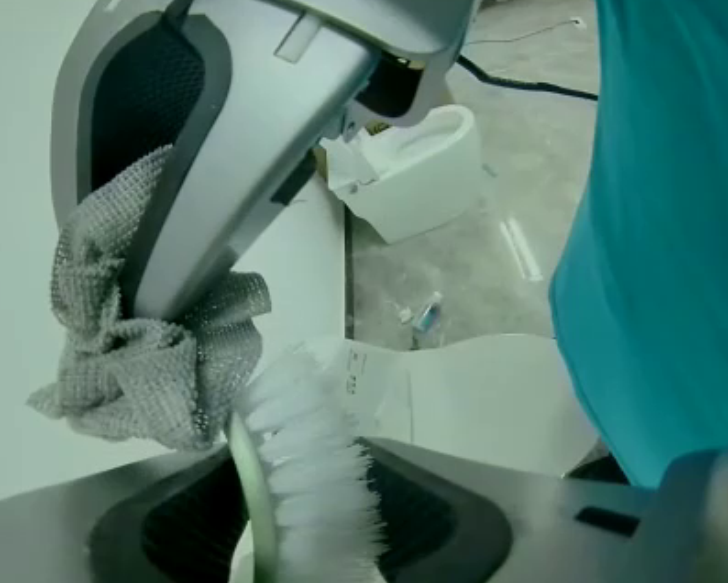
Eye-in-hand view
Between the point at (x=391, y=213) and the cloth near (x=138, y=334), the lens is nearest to the cloth near (x=138, y=334).
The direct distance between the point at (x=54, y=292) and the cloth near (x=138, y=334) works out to 3.3 cm.
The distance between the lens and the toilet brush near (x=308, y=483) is 5.8 cm.
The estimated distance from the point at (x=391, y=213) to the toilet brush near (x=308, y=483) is 135.0 cm.
